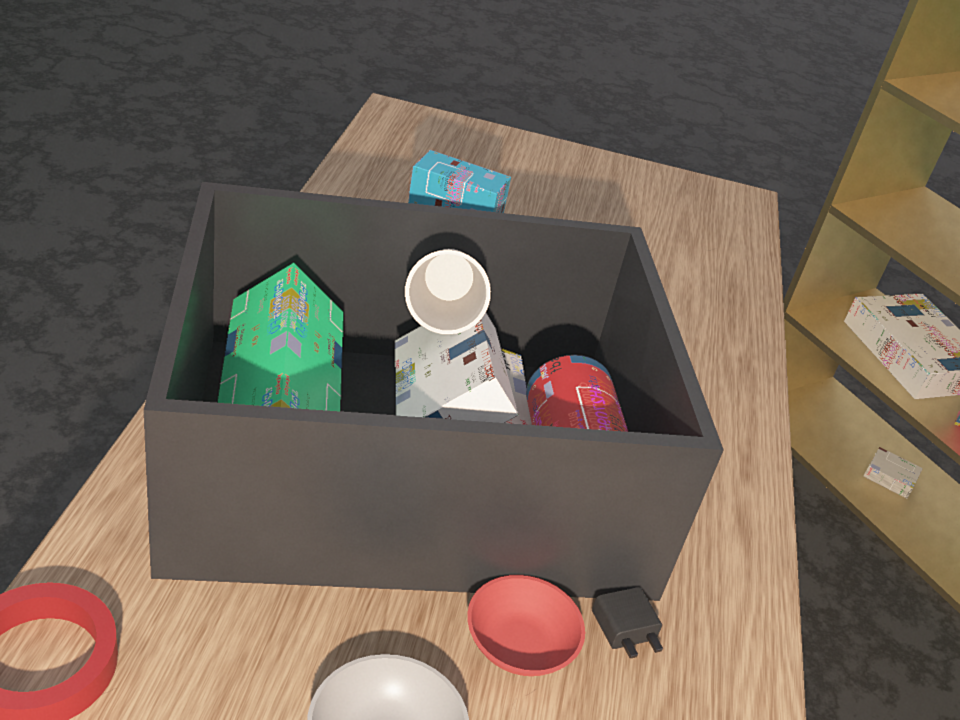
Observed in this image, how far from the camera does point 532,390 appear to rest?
87.0 cm

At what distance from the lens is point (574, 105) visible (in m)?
3.206

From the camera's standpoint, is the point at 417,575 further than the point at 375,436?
Yes

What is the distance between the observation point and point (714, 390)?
1086mm

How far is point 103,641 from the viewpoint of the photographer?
2.333ft

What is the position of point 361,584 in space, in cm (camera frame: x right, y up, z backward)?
(-9.2, -17.3, -81.0)

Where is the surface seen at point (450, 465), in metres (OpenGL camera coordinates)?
(-0.021, -0.074, -0.736)

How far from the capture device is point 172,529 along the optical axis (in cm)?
75.5

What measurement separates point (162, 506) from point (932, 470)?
175.2 centimetres

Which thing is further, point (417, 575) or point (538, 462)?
point (417, 575)

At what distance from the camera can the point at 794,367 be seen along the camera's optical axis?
7.085ft

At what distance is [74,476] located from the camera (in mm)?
1721

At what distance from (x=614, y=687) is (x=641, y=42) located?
3286 millimetres

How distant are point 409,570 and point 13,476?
3.737 ft

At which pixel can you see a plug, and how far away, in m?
[628, 620], 0.803 m

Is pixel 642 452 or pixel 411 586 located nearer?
pixel 642 452

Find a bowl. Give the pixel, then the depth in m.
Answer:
(525, 625), 0.805 m

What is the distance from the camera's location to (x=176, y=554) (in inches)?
30.39

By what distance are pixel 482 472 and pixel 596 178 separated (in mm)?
760
